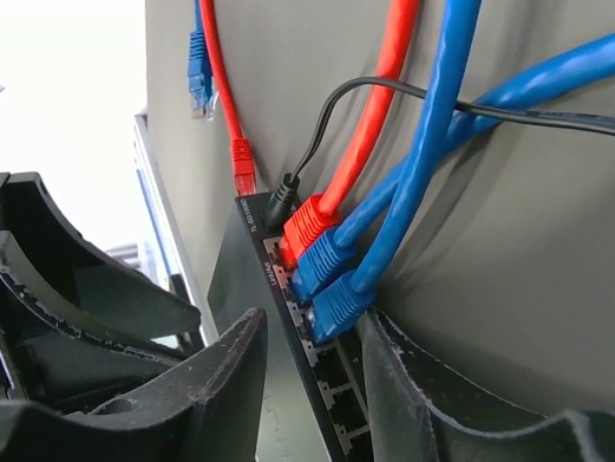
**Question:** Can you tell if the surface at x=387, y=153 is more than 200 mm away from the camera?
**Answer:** no

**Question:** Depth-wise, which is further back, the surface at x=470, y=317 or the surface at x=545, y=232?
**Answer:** the surface at x=470, y=317

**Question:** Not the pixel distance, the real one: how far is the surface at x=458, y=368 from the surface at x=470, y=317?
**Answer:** 16 mm

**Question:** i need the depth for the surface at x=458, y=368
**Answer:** 120 mm

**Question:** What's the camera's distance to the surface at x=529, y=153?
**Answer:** 90 mm

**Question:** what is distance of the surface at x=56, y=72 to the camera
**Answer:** 491 mm

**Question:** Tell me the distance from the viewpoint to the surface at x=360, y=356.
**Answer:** 151 mm

